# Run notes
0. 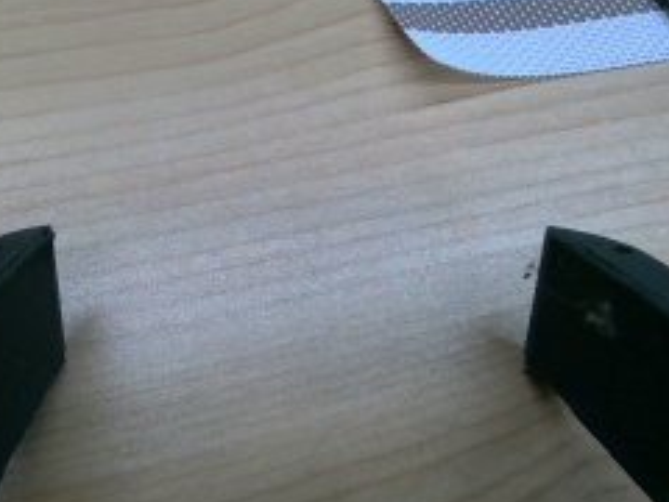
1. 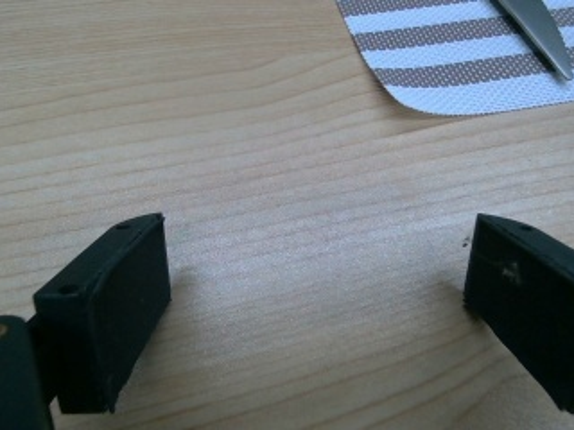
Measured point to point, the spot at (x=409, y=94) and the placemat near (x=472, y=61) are 3.2 cm apart.
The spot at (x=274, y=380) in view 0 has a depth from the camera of 10.1 cm.
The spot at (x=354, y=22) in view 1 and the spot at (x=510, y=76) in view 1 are 6.2 cm apart.
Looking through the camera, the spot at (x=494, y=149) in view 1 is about 12.8 cm away.
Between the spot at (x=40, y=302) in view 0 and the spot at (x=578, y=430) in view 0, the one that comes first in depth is the spot at (x=40, y=302) in view 0.
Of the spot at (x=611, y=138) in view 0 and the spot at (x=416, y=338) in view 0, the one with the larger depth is the spot at (x=611, y=138) in view 0.
